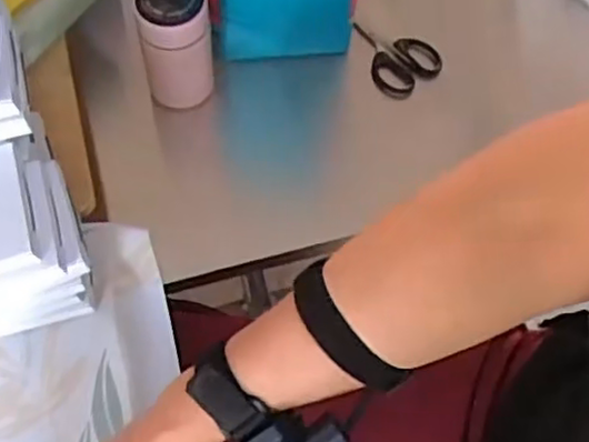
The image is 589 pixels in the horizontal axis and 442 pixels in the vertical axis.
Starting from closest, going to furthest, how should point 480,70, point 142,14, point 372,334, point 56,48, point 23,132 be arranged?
point 372,334 < point 23,132 < point 142,14 < point 56,48 < point 480,70

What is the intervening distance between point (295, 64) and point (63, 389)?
389mm

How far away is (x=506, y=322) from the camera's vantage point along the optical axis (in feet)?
1.268

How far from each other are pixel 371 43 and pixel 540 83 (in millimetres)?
178

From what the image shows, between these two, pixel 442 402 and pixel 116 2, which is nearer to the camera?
pixel 442 402

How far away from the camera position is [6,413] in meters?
0.549

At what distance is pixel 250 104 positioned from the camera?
2.528 feet

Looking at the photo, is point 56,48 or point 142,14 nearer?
point 142,14

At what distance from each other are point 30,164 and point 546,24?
0.562 metres

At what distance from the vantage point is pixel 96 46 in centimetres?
81.2

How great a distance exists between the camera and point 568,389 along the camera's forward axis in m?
0.432

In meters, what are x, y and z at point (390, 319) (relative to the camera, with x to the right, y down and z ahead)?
(0.048, 0.050, 0.387)

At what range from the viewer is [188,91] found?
0.709 metres

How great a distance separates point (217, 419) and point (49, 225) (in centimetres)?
19.1

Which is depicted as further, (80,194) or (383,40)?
(383,40)

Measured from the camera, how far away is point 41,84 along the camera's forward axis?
68.4 centimetres

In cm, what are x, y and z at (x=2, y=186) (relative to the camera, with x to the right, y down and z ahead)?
(-19.9, -2.4, 49.9)

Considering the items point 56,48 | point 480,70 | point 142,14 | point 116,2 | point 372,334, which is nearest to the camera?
point 372,334

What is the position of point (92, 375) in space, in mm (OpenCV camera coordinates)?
(-155, 119, 570)

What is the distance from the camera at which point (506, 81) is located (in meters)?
0.774

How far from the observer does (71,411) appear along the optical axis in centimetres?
55.8

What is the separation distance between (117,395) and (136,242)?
0.125 meters
